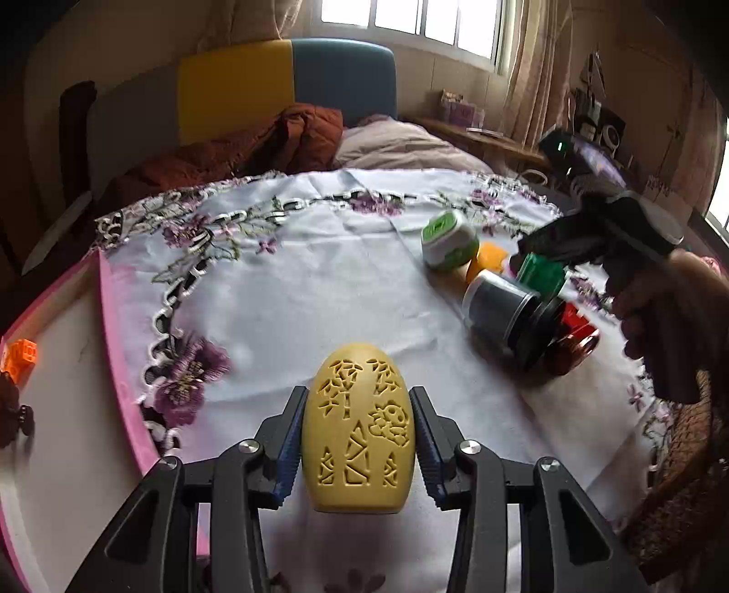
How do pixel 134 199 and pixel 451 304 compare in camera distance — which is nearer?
pixel 451 304

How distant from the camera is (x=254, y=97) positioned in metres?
0.621

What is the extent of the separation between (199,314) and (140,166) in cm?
71.4

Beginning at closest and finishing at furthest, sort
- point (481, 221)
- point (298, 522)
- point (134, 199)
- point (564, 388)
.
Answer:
point (298, 522), point (564, 388), point (481, 221), point (134, 199)

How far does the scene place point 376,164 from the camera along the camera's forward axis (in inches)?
21.06

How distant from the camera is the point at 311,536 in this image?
9.7 centimetres

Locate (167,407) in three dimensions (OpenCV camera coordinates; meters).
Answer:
(-0.115, 0.053, 0.134)

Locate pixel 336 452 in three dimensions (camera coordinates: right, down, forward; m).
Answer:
(-0.007, 0.043, 0.084)

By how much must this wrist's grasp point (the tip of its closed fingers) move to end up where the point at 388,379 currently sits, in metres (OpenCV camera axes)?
(0.012, -0.012, -0.026)

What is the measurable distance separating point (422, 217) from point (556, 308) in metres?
0.212

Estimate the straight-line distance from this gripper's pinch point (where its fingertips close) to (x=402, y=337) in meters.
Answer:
0.067

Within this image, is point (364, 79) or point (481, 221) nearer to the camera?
point (481, 221)

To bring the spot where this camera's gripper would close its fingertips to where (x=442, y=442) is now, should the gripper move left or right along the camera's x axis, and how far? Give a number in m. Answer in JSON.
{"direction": "right", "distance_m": 0.025}

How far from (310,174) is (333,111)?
0.424 metres

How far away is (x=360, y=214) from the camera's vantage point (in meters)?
0.304

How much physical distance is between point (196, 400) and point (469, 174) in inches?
22.90

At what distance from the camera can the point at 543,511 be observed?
0.045 m

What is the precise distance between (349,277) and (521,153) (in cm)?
107.8

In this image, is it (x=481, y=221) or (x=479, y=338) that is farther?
(x=481, y=221)

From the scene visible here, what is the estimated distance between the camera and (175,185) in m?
0.468

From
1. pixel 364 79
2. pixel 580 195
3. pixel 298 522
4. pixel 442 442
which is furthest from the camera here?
pixel 364 79

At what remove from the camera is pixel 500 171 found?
0.929 metres

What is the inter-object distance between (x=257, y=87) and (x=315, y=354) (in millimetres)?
902

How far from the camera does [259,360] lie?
0.162 metres

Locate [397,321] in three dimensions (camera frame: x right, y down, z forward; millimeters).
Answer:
(28, 2, 196)

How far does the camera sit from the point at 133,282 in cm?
20.5

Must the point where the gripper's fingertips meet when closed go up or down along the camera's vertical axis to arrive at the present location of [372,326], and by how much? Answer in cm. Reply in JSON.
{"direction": "up", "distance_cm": 3.0}
